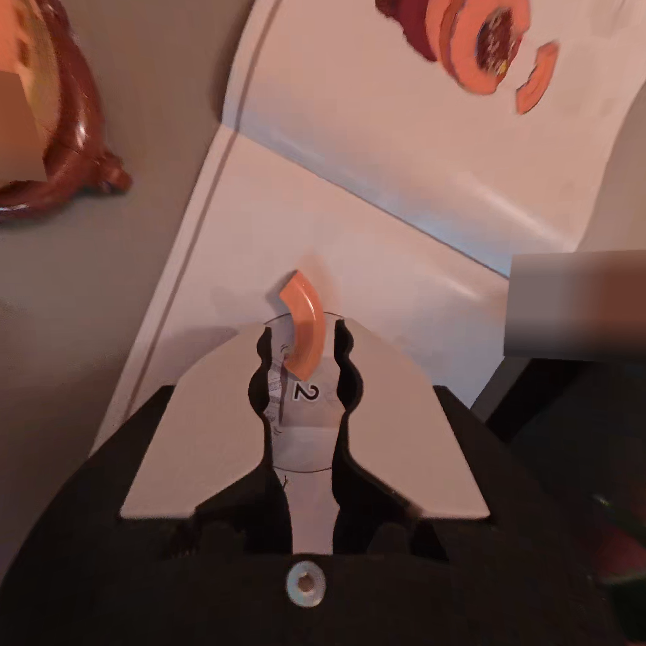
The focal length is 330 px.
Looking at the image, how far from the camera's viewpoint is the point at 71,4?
14.4 cm

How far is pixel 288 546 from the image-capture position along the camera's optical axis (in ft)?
0.58

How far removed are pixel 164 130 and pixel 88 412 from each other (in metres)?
0.14

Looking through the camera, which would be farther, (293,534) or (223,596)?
(293,534)

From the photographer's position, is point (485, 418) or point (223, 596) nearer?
point (223, 596)

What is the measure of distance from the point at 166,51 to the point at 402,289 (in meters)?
0.15

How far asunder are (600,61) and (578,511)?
0.21 meters

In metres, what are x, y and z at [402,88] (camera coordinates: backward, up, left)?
(-0.158, 0.101, -0.035)

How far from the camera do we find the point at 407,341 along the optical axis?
0.18 meters

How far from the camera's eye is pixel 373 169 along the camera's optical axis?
16.5 cm

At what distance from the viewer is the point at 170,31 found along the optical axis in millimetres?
151

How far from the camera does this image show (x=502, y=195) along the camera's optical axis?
175 millimetres

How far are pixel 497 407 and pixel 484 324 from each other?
0.162ft

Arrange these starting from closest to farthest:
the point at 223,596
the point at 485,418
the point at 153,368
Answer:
the point at 223,596 → the point at 153,368 → the point at 485,418

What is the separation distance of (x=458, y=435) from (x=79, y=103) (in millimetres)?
167

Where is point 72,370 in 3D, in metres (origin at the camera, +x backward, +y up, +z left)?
(-0.155, -0.024, 0.121)

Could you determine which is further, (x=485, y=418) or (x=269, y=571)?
(x=485, y=418)

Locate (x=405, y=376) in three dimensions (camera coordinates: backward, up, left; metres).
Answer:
(-0.097, -0.016, -0.024)

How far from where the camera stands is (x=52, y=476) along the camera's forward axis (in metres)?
0.16

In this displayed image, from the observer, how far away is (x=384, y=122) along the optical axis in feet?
0.52

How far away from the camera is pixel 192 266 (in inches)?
6.30

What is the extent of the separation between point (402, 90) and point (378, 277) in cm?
8.0

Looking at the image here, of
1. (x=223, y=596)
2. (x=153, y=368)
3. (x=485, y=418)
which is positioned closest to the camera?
(x=223, y=596)
